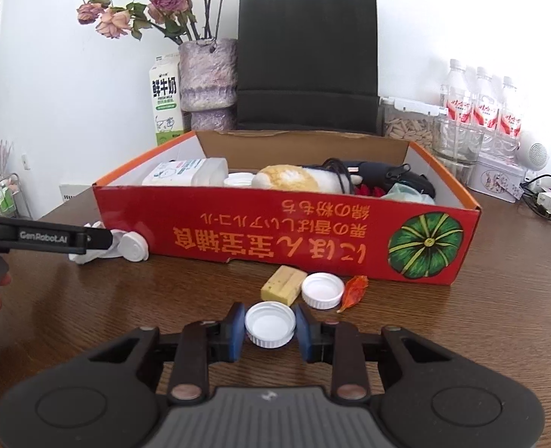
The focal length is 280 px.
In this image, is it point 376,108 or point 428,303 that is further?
point 376,108

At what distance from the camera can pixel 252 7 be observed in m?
0.408

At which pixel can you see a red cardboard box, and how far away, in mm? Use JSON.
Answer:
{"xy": [231, 231], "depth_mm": 215}

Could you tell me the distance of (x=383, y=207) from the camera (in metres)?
0.179

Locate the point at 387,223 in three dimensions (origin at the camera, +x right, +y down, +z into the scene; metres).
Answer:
(0.078, -0.001, 0.184)

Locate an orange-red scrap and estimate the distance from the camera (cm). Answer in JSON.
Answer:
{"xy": [355, 293], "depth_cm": 18.6}

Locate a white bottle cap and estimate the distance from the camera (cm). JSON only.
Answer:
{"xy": [270, 323], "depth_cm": 13.2}

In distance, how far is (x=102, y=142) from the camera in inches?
31.74

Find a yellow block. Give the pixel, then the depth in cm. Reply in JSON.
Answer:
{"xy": [283, 280], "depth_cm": 20.0}

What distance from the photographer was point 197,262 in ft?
0.787

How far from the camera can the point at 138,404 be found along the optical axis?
45 mm

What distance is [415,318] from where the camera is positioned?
0.176 metres

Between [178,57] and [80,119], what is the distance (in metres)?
0.559

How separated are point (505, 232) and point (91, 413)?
41.7 cm

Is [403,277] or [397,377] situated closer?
[397,377]

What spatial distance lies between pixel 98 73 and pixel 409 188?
947 mm

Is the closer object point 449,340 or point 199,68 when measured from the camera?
point 449,340

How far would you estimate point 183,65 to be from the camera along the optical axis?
482 mm

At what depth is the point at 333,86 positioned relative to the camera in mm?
431

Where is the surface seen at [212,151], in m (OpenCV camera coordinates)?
(-0.100, -0.116, 0.433)

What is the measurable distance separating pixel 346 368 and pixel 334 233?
5.50 inches
